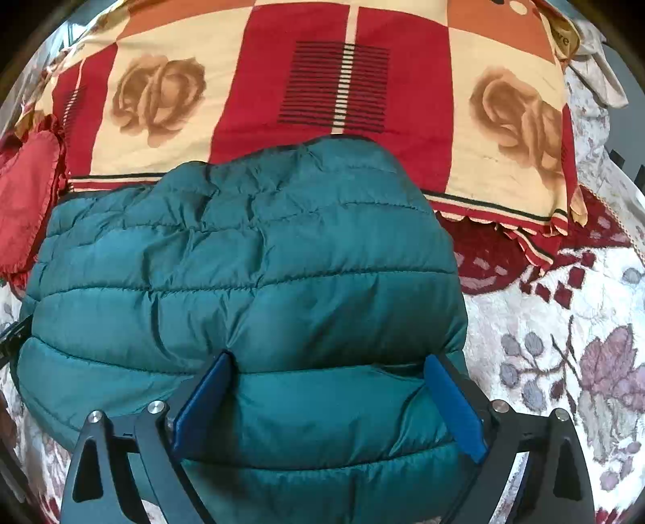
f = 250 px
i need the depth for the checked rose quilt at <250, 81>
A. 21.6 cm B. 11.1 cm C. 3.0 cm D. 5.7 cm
A. 21.6 cm

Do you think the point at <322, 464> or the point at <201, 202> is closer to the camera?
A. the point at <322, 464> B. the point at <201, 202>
A. the point at <322, 464>

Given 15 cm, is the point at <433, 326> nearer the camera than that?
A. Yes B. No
A. Yes

